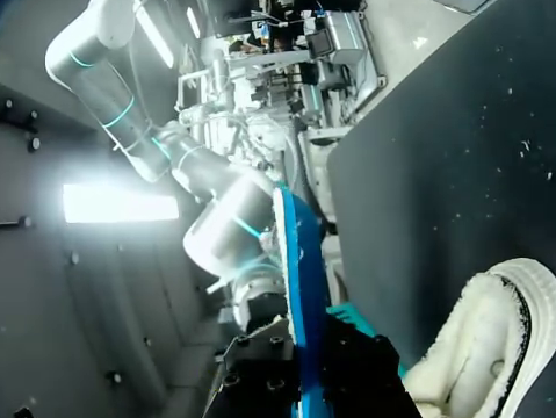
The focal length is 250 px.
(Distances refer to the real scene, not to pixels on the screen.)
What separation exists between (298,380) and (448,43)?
24.5 cm

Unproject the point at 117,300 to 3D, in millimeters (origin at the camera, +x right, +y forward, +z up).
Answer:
(-1998, 2379, -1035)

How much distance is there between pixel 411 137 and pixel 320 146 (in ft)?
3.583

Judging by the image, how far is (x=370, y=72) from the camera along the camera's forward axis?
1.481m

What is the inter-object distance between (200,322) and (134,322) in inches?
96.76

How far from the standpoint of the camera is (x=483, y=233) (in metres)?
0.140

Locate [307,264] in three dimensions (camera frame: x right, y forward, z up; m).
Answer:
(0.011, 0.090, -0.021)

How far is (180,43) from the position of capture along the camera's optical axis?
367.7 centimetres

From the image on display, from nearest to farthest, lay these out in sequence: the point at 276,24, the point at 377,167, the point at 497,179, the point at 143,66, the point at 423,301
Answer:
the point at 497,179 → the point at 423,301 → the point at 377,167 → the point at 276,24 → the point at 143,66

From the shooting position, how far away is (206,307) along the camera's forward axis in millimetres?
5132

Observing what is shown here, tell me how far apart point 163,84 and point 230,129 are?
2873 millimetres

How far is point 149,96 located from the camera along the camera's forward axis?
11.261ft

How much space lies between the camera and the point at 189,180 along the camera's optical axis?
0.468m

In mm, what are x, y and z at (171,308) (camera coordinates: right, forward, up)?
(-1890, 3703, -1644)

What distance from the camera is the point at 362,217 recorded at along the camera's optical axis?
42.8 cm

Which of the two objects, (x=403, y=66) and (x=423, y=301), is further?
(x=403, y=66)

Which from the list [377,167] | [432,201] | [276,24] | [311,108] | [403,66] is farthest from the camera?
[311,108]

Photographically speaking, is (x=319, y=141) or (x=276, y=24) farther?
(x=276, y=24)

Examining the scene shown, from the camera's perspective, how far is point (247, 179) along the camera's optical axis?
37.3 centimetres

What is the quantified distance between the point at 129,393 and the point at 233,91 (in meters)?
3.427

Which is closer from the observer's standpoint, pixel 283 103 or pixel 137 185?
pixel 137 185

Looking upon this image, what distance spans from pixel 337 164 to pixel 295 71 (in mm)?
3351

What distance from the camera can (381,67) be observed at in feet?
4.691
